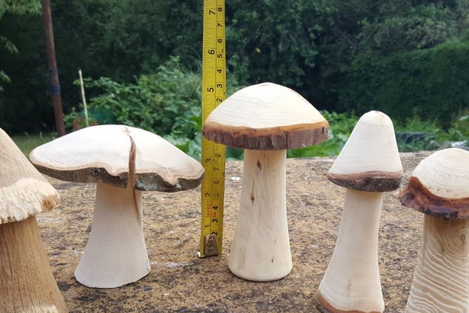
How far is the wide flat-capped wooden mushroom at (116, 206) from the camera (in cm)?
27.7
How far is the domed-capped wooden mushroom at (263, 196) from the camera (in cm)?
29.7
